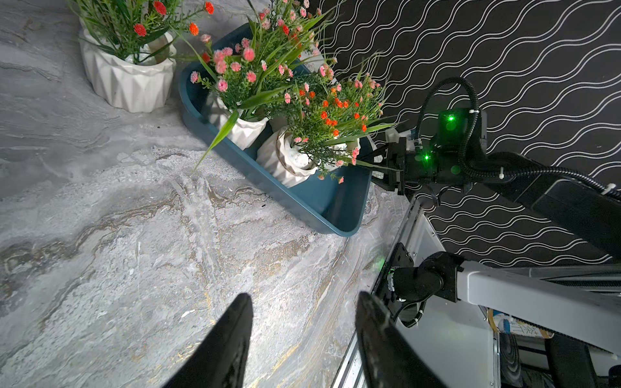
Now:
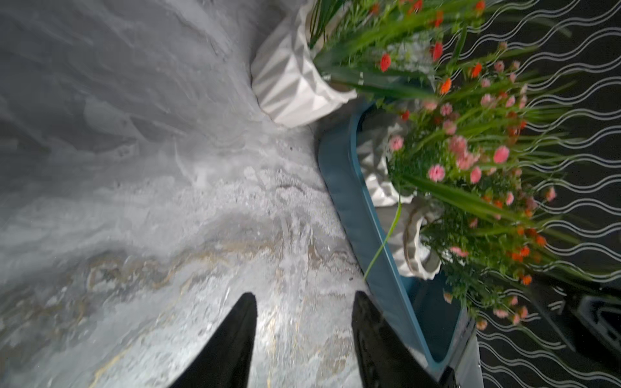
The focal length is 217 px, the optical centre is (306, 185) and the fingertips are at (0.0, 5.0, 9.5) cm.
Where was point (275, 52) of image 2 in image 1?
[85, 58]
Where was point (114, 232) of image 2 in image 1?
[13, 231]
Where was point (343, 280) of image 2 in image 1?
[255, 209]
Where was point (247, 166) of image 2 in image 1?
[119, 153]
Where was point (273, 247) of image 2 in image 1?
[171, 203]
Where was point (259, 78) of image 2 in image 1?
[93, 83]
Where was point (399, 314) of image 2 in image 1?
[307, 215]
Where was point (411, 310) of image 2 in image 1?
[309, 209]
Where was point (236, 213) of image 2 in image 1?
[122, 189]
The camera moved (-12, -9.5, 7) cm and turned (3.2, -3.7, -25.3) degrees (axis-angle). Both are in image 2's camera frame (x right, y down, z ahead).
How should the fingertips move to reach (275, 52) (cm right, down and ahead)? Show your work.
Match in image 1: (85, 58)
Lens distortion: small
Without the rotation = (85, 58) rotated by (-3.2, 3.7, 25.3) degrees = (184, 8)
Parallax in x = 184 - 275 = -91 px
Pixels from centre = 184 - 306 = -122 px
Depth = (focal length · move right - pixels from centre · move ahead) / parallax = (217 · (-12) - (-122) · 7) / (-91) = (-2604 - (-854)) / (-91) = -1750 / (-91) = 19.2 cm
Right of the camera ≈ -2.8 cm
Down from the camera ≈ -11.0 cm
Offset = (right, down, depth) - fingertips = (-2.8, -11.0, 19.2) - (0.0, 5.0, 9.5) = (-2.8, -16.0, 9.7) cm
Between the fingers? no
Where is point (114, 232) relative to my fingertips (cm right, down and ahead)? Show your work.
Match in image 1: (13, 231)
Lens distortion: small
Without the rotation = (13, 231) rotated by (-3.2, 3.7, 25.3) degrees = (55, 122)
Parallax in y = 122 - 232 = -110 px
Pixels from centre = 122 - 185 = -63 px
Depth = (focal length · move down - pixels from centre · move ahead) / parallax = (217 · (-9.5) - (-63) · 7) / (-110) = (-2061.5 - (-441)) / (-110) = -1620.5 / (-110) = 14.7 cm
Right of the camera ≈ -13.0 cm
Down from the camera ≈ 3.0 cm
Offset = (right, down, depth) - fingertips = (-13.0, 3.0, 14.7) - (0.0, 5.0, 9.5) = (-13.0, -2.0, 5.2) cm
Between the fingers? no
